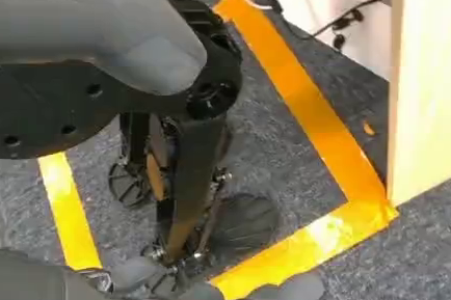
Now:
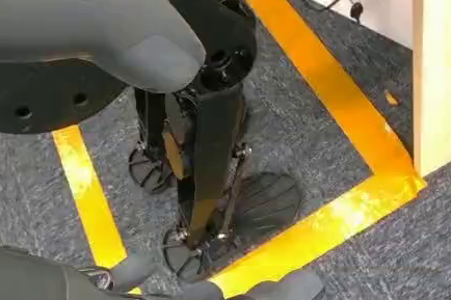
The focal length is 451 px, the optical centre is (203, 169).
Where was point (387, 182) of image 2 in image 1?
[360, 209]
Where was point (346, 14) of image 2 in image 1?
[329, 43]
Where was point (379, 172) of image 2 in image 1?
[354, 200]
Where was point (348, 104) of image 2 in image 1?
[327, 131]
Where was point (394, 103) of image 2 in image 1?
[371, 133]
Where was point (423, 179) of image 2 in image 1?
[395, 208]
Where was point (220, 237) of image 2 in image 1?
[196, 256]
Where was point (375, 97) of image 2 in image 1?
[353, 126]
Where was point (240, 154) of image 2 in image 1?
[220, 178]
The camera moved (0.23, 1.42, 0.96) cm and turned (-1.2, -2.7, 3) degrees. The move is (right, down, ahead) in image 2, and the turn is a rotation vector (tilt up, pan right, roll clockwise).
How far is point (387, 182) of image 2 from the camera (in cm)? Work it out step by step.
Same point in image 1: (360, 209)
Lens distortion: small
Without the rotation = (360, 209) rotated by (1.2, 2.7, -3) degrees = (386, 191)
Parallax in y = 191 - 182 = 9 px, too small to triangulate
Depth ~ 61.5 cm
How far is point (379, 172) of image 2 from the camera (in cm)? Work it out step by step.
Same point in image 1: (354, 200)
Lens distortion: small
Without the rotation = (354, 200) rotated by (1.2, 2.7, -3) degrees = (379, 182)
Parallax in y = 182 - 172 = 10 px
Pixels from centre = 182 - 169 = 13 px
Depth = (focal length * move down - pixels from centre * move ahead) / parallax = (451 * 1.42 - 13 * 0.96) / 10 = (640.42 - 12.48) / 10 = 627.94 / 10 = 62.8 cm
